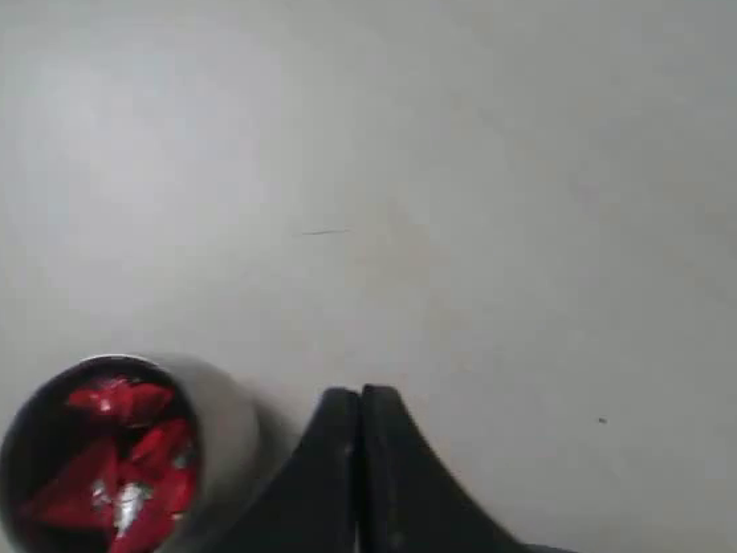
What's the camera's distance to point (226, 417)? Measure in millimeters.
Maybe 225 millimeters.
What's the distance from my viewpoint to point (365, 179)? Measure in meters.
It's roughly 0.30 meters from the lens.
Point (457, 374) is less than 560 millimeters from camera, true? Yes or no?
Yes.
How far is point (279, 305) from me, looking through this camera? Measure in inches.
Around 11 inches.
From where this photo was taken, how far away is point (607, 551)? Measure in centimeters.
About 26 centimeters.
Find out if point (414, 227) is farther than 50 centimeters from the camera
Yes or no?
No.
